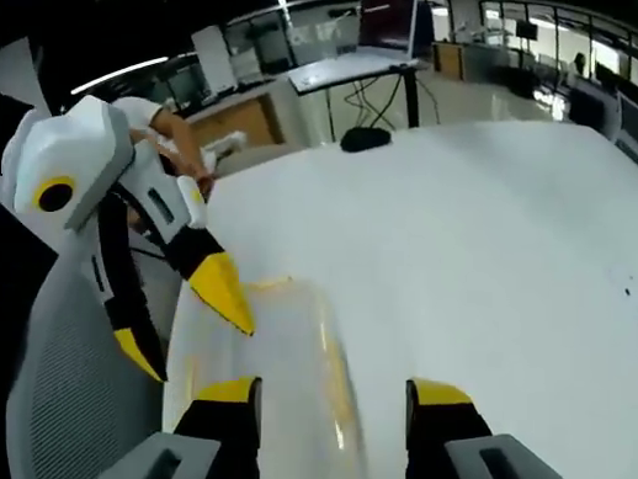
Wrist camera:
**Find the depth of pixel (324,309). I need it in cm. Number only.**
25.4

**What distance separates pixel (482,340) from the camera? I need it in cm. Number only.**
18.7

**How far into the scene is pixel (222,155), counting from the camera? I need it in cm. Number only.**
94.7

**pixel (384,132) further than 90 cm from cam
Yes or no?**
no

